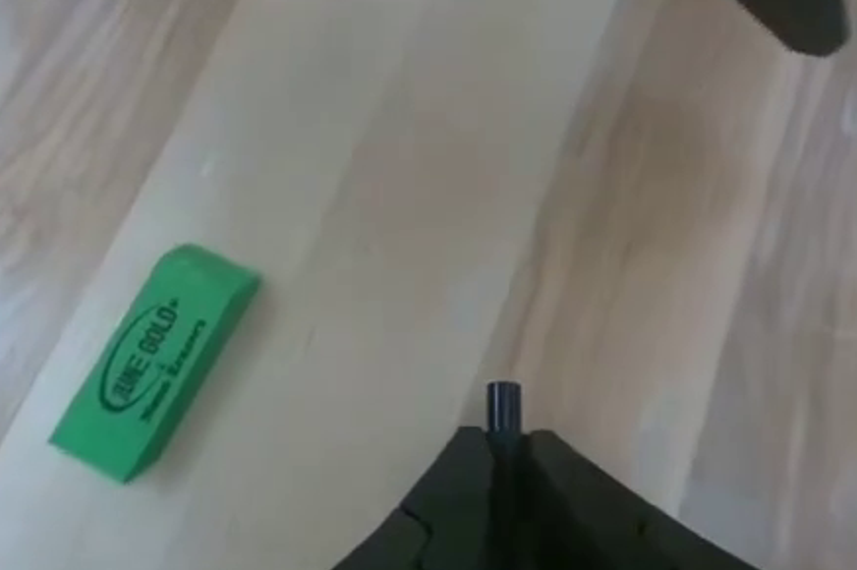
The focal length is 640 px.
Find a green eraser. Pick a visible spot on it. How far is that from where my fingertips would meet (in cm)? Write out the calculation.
Where the fingertips would meet: at (510, 453), depth ≈ 10.9 cm
Green eraser: at (128, 405), depth ≈ 12.4 cm
Forward = object depth - fingertip depth = 12.4 - 10.9 = 1.5 cm
Right of the fingertips ≈ -7.3 cm
Down from the fingertips ≈ -0.6 cm
Total distance = √(forward² + right² + down²) = √(1.5² + (-7.3)² + (-0.6)²) = 7.5 cm
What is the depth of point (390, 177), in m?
0.14
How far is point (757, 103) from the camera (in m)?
0.14
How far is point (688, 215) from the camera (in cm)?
13.3
